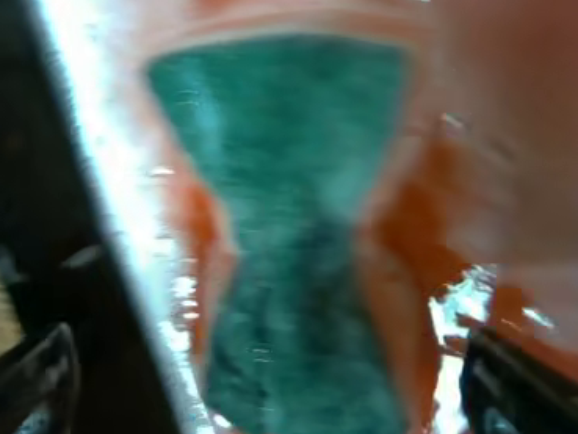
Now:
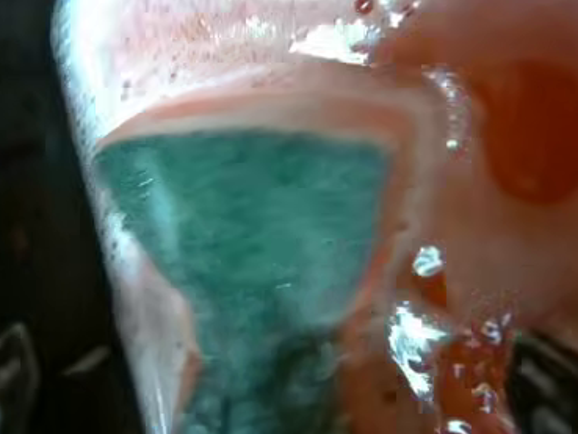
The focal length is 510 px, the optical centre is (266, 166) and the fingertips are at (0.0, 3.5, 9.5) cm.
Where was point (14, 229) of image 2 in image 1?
[11, 134]
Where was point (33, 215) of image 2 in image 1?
[24, 123]
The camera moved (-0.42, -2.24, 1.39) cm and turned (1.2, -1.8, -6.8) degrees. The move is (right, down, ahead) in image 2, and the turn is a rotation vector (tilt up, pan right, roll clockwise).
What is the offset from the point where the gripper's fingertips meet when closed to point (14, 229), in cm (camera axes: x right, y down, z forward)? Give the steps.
In image 1: (11, 134)
Lens distortion: small
Without the rotation = (11, 134) rotated by (-1.2, 1.8, 6.8) degrees = (36, 117)
Parallax in y = 117 − 229 = -112 px
Pixels from centre = 117 − 166 = -49 px
Depth = (focal length × move down − pixels from centre × move ahead) / parallax = (510 × (-2.24) − (-49) × 1.39) / (-112) = (-1142.4 − (-68.11)) / (-112) = -1074.29 / (-112) = 9.6 cm
Right of the camera = (x − centre x) × depth / focal length = (14 − 266) × 9.6 / 510 = -4.7 cm
Down from the camera = (y − centre y) × depth / focal length = (229 − 166) × 9.6 / 510 = 1.2 cm
From the fingertips = (right, down, depth) − fingertips = (-4.7, 1.2, 9.6) − (0.0, 3.5, 9.5) = (-4.7, -2.3, 0.1) cm
Between the fingers? no
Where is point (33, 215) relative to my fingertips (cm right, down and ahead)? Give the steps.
In image 1: (24, 123)
Lens distortion: small
Without the rotation = (24, 123) rotated by (-1.2, 1.8, 6.8) degrees = (50, 107)
Parallax in y = 107 − 215 = -108 px
Pixels from centre = 107 − 166 = -59 px
Depth = (focal length × move down − pixels from centre × move ahead) / parallax = (510 × (-2.24) − (-59) × 1.39) / (-108) = (-1142.4 − (-82.01)) / (-108) = -1060.39 / (-108) = 9.8 cm
Right of the camera = (x − centre x) × depth / focal length = (33 − 266) × 9.8 / 510 = -4.5 cm
Down from the camera = (y − centre y) × depth / focal length = (215 − 166) × 9.8 / 510 = 0.9 cm
From the fingertips = (right, down, depth) − fingertips = (-4.5, 0.9, 9.8) − (0.0, 3.5, 9.5) = (-4.5, -2.6, 0.3) cm
Between the fingers? no
